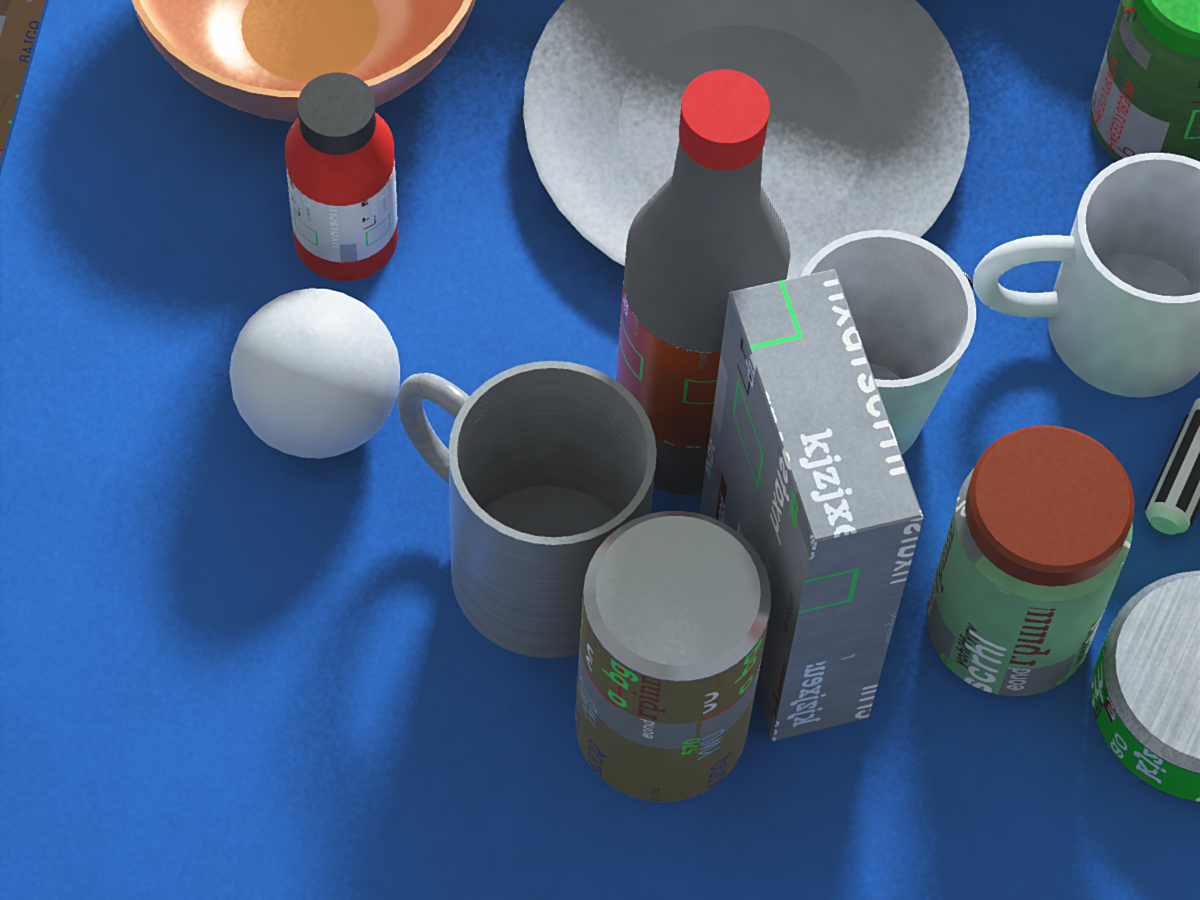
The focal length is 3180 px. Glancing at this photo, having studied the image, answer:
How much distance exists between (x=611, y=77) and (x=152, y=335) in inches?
8.87

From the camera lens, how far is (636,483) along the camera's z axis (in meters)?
1.210

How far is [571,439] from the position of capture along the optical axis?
1224mm

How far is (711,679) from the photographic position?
3.621 feet

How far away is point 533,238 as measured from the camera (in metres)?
1.320

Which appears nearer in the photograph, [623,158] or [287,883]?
[287,883]

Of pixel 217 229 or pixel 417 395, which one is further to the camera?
pixel 217 229

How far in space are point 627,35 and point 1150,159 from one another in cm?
23.8

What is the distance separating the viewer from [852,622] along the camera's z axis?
1135mm

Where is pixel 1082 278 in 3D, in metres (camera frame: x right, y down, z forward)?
(0.190, -0.067, 1.249)

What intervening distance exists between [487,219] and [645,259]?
19.4cm

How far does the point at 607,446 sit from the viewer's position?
3.988ft

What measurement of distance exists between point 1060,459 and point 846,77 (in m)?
0.270

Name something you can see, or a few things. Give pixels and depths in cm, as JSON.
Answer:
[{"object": "box", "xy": [811, 496], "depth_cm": 107.2}]

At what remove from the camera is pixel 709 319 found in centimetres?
114.4

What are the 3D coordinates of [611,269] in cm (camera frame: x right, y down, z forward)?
(0.5, -7.5, 131.4)

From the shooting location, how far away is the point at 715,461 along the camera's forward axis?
47.37 inches
